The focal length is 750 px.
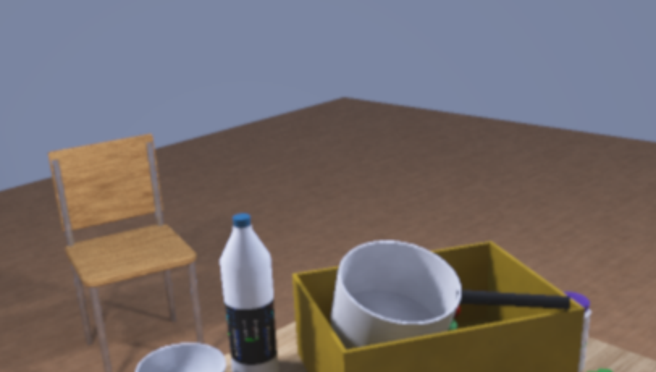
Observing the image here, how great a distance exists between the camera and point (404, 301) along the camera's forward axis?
136.6cm

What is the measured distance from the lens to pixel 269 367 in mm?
1344

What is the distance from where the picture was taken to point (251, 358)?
1.325 metres

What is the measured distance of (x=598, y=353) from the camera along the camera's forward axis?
1413 millimetres

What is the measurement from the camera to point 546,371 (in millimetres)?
1241
